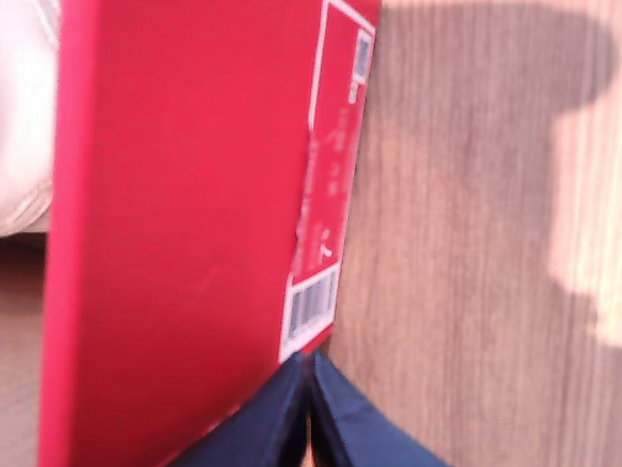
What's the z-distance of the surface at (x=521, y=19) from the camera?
15.2 cm
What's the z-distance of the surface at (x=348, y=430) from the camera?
9.1 cm
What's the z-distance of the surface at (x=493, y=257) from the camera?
15.9 cm
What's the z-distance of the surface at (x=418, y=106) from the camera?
16.4 cm
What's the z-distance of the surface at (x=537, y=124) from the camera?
15.2 cm
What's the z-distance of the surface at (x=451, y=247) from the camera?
16.4 cm
